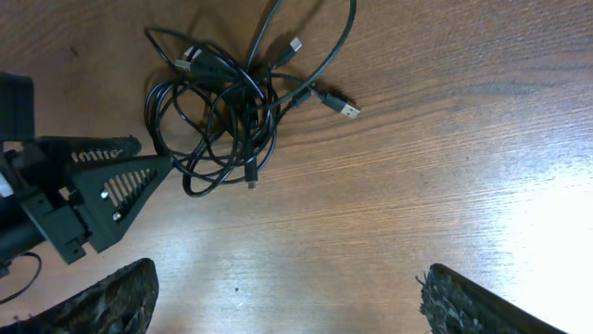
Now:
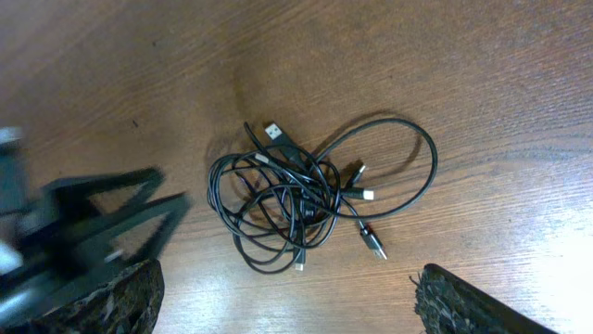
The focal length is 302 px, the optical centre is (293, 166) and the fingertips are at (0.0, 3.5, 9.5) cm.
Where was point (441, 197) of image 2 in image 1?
[402, 133]
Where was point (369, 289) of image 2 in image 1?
[328, 229]
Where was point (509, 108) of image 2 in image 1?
[477, 35]
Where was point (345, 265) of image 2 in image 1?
[304, 206]
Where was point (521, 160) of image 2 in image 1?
[484, 95]
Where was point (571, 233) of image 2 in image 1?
[523, 170]
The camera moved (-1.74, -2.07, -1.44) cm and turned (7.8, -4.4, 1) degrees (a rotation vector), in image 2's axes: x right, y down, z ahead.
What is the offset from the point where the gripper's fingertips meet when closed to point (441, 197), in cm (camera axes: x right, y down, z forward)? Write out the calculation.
Match in image 1: (402, 133)
Lens distortion: small
Without the rotation = (402, 133) rotated by (-7.8, 4.4, -1) degrees = (428, 172)
Disparity in y = 172 − 197 = -25 px
Pixels from centre = 172 − 166 = 6 px
Depth = (focal length × move down − pixels from centre × move ahead) ÷ disparity = (302 × (-2.07) − 6 × (-1.44)) ÷ (-25) = (-625.14 − (-8.64)) ÷ (-25) = -616.5 ÷ (-25) = 24.7 cm
Right of the camera = (x − centre x) × depth ÷ focal length = (441 − 293) × 24.7 ÷ 302 = 12.1 cm
Down from the camera = (y − centre y) × depth ÷ focal length = (197 − 166) × 24.7 ÷ 302 = 2.5 cm
Offset = (right, down, depth) − fingertips = (12.1, 2.5, 24.7) − (0.0, 3.5, 9.5) = (12.1, -1.0, 15.2) cm
Between the fingers? no
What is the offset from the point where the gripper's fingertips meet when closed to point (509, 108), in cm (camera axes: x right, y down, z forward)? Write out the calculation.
Match in image 1: (477, 35)
Lens distortion: small
Without the rotation = (477, 35) rotated by (-7.8, 4.4, -1) degrees = (498, 73)
Disparity in y = 73 − 108 = -35 px
Pixels from centre = 73 − 166 = -93 px
Depth = (focal length × move down − pixels from centre × move ahead) ÷ disparity = (302 × (-2.07) − (-93) × (-1.44)) ÷ (-35) = (-625.14 − 133.92) ÷ (-35) = -759.06 ÷ (-35) = 21.7 cm
Right of the camera ≈ 15.7 cm
Down from the camera ≈ -4.2 cm
Offset = (right, down, depth) − fingertips = (15.7, -4.2, 21.7) − (0.0, 3.5, 9.5) = (15.7, -7.7, 12.2) cm
Between the fingers? no
